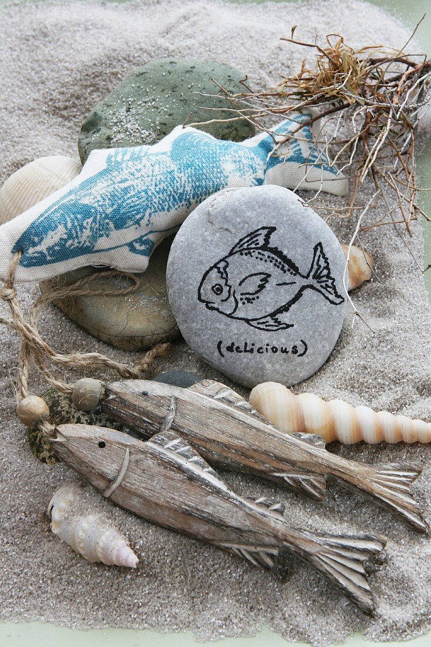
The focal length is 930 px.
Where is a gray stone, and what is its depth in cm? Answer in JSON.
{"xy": [258, 286], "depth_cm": 38.0}
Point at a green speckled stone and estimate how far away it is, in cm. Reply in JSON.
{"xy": [163, 104], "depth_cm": 44.6}
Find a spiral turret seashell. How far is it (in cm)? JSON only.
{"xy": [87, 530], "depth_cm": 33.2}
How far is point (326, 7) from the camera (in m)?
0.537
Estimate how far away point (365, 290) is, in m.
0.416
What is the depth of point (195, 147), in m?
0.409
